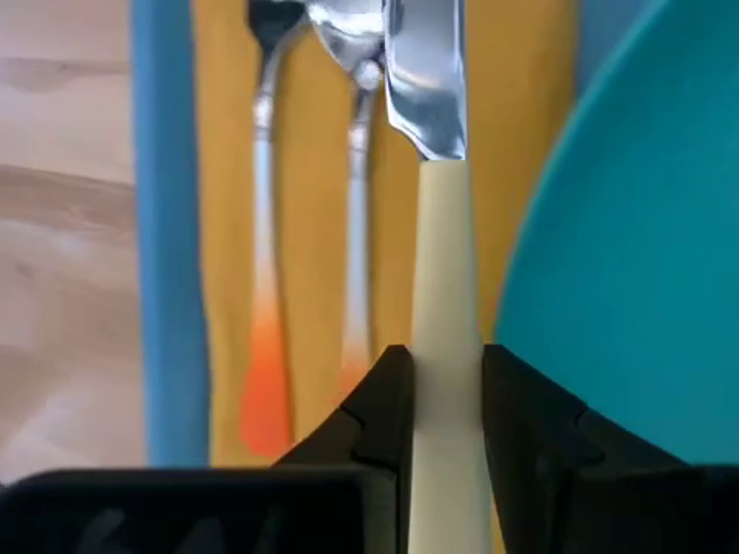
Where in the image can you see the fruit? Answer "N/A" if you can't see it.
N/A
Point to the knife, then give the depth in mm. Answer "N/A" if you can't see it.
(430, 200), 101mm
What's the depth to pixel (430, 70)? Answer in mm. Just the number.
102
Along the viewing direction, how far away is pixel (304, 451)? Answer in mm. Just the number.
63
